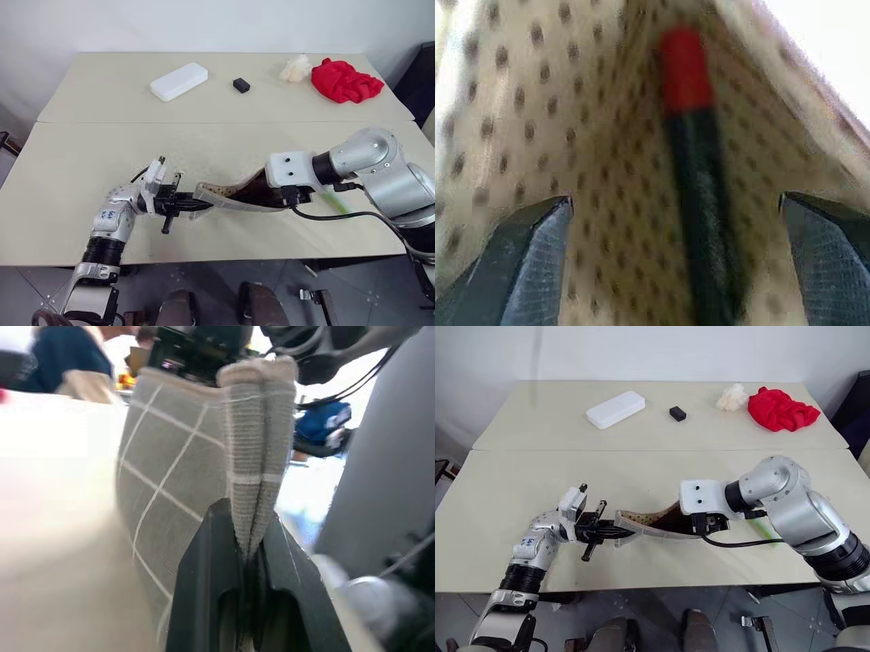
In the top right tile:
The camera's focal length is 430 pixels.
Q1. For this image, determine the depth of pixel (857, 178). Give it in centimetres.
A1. Roughly 6.6 centimetres from the viewpoint.

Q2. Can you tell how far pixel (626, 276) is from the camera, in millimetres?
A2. I'd estimate 135 millimetres.

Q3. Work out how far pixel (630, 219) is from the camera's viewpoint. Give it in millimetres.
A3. About 129 millimetres from the camera.

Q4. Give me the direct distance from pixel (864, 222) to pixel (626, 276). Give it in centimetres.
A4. Roughly 8.3 centimetres in a straight line.

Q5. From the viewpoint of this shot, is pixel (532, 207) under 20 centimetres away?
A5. Yes.

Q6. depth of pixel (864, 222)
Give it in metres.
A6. Its depth is about 0.068 metres.

